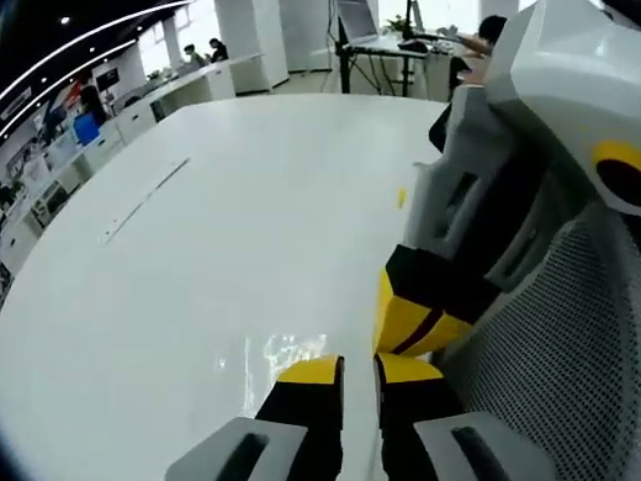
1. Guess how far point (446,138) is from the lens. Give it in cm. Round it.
8 cm
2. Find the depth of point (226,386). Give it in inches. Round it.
8 in
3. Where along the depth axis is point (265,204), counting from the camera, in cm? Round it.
39 cm
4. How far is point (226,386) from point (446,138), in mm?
263 mm
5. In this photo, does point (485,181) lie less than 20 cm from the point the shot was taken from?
yes
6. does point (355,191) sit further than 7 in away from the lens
yes
